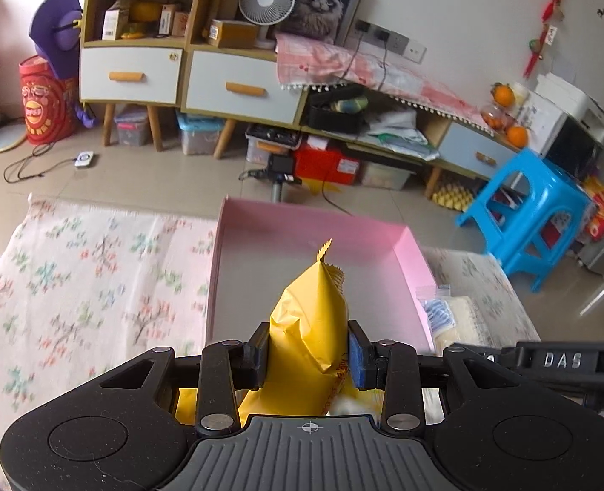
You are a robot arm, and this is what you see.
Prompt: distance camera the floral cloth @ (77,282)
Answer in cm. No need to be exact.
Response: It's roughly 28 cm from the lens.

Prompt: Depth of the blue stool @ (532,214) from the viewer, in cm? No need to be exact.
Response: The depth is 87 cm.

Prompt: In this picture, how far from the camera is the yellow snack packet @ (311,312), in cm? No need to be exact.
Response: It's roughly 14 cm from the lens.

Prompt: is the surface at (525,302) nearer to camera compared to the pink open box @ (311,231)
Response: no

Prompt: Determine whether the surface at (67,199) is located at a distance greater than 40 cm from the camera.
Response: yes

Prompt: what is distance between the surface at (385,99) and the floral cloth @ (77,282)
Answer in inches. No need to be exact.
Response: Estimated: 43 in.

